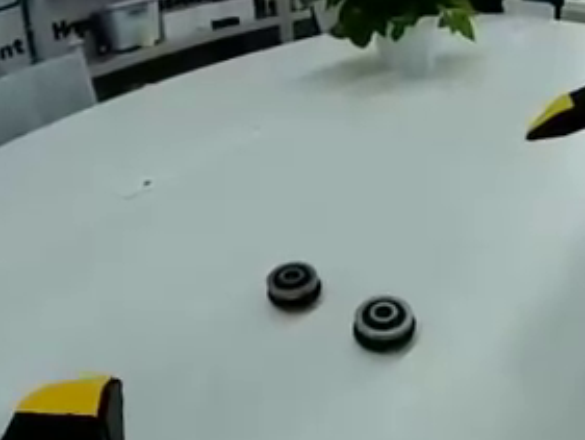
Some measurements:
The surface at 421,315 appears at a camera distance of 0.323 m.
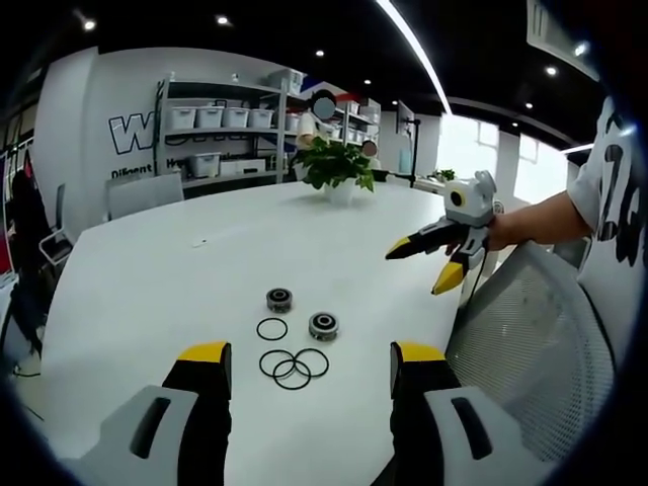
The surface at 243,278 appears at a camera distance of 0.389 m.
